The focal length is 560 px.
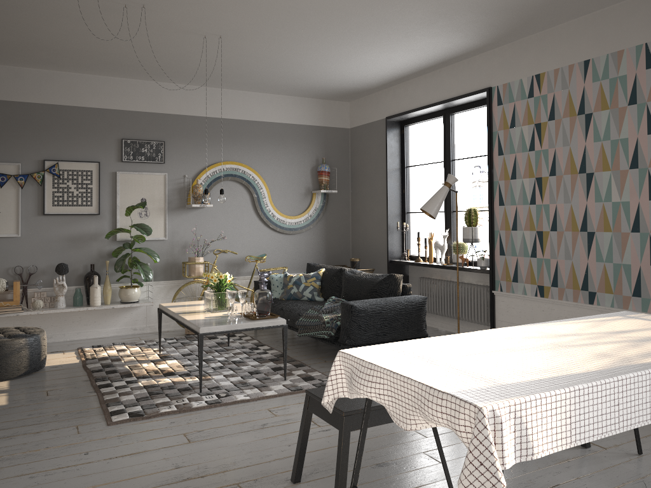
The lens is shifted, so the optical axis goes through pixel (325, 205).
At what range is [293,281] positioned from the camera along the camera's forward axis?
6.37 metres

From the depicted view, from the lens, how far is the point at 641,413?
1.90 m

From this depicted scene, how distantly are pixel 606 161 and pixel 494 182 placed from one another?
1.21 m

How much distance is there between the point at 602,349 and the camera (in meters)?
2.24

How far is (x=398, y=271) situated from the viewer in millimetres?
7203

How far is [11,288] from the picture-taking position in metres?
6.01

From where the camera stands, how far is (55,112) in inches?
246

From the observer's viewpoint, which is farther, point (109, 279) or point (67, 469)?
point (109, 279)

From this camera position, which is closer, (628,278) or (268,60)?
(628,278)

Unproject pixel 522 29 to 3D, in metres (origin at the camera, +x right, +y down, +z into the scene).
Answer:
(1.77, -1.58, 5.03)

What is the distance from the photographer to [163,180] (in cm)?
677

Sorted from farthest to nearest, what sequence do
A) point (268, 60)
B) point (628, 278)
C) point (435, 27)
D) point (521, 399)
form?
point (268, 60) > point (435, 27) > point (628, 278) > point (521, 399)

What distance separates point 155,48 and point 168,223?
2.21m

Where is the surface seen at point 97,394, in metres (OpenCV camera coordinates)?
(-1.72, 1.43, 4.26)

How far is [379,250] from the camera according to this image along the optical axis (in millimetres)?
7373

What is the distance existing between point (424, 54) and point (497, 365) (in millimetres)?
4346

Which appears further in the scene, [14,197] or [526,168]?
[14,197]

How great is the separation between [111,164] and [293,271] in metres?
2.67

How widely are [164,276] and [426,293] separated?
3.17m

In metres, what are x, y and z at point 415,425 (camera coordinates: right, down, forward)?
(0.29, 0.72, 1.84)

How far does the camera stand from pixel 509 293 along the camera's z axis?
211 inches

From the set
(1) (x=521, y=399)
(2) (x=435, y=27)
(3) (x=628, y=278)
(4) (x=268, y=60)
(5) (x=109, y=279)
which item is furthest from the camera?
(5) (x=109, y=279)

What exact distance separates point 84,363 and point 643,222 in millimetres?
4881
